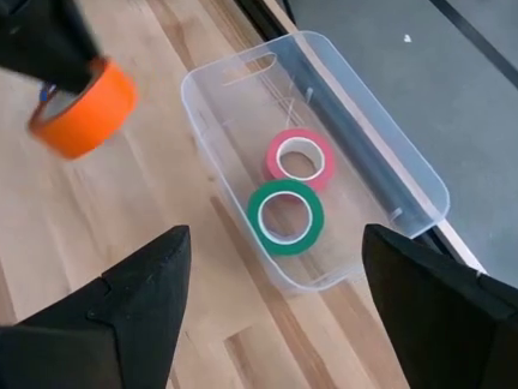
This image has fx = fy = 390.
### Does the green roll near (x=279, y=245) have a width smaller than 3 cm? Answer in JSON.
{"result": false}

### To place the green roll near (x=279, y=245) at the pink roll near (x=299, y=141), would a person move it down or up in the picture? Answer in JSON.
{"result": "up"}

